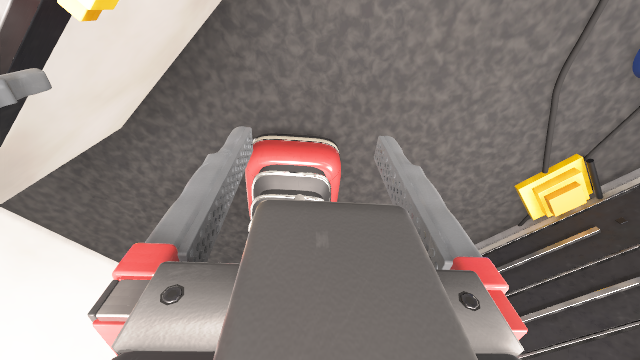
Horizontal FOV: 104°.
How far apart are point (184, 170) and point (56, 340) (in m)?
1.150

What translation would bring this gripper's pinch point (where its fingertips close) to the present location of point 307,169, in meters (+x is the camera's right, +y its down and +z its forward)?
(-0.051, -0.021, 0.933)

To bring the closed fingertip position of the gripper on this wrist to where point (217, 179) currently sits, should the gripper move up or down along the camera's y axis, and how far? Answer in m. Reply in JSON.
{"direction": "down", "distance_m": 0.024}

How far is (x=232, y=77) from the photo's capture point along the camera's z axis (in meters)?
1.115

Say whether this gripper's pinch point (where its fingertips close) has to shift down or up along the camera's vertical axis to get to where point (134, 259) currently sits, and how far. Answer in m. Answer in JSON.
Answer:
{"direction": "down", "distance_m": 0.046}

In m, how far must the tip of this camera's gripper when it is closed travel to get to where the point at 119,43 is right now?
0.656

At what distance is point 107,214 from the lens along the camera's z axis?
5.064 ft

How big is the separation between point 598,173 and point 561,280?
0.675 m

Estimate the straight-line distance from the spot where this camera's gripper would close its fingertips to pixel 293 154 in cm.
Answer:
95.2

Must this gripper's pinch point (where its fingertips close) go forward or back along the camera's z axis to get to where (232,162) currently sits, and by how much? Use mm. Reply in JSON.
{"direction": "back", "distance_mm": 44}

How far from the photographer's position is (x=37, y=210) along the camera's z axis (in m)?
1.513

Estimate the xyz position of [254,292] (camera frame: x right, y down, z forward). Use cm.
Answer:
(-0.9, 1.5, 3.4)

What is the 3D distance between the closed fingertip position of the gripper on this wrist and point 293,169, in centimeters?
93.4

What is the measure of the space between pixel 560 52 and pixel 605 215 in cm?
93.2

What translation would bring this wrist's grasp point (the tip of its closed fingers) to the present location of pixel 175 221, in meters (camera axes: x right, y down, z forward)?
(-0.046, 0.038, -0.081)

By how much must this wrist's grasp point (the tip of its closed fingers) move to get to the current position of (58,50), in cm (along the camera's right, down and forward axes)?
(-42.9, -19.0, 25.1)

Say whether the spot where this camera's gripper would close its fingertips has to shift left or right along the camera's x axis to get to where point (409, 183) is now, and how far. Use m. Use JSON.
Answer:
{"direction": "right", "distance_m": 0.045}

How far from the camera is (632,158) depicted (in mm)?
1403

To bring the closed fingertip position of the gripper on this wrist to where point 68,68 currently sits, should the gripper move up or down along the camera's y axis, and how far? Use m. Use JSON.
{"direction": "up", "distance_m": 0.187}

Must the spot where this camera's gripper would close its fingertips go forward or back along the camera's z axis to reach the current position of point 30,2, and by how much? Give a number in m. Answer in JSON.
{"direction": "forward", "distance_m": 0.075}
